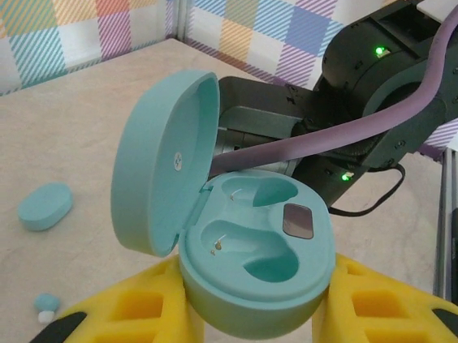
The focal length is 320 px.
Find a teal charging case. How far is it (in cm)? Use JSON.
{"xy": [252, 229], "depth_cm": 8.6}
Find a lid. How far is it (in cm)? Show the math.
Pixel: (168, 165)
Endpoints: (143, 251), (183, 71)
Apparent span = √((183 − 143)² + (251 − 71)²) = 184 px
Actual span ≈ 4.8 cm
Distance from the camera = focal length × actual span ÷ apparent span = 320 × 4.8 ÷ 184 = 8.3 cm
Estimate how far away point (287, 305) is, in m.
0.070
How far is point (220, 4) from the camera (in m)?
0.800
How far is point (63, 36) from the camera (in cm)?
59.0
